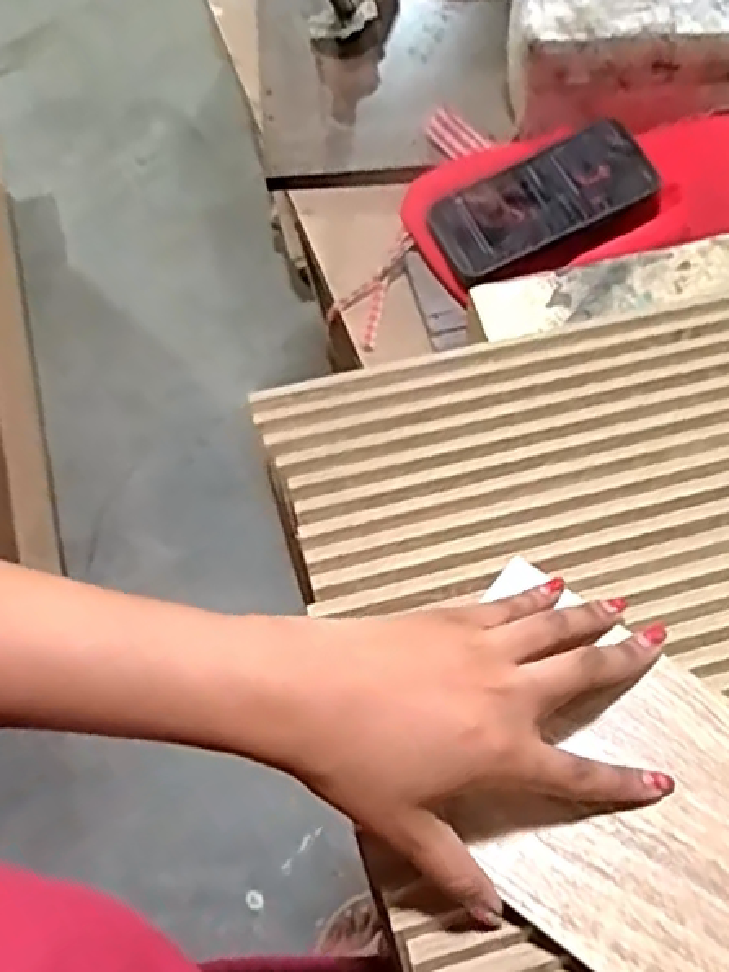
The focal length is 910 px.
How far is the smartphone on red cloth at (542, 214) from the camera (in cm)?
67.9
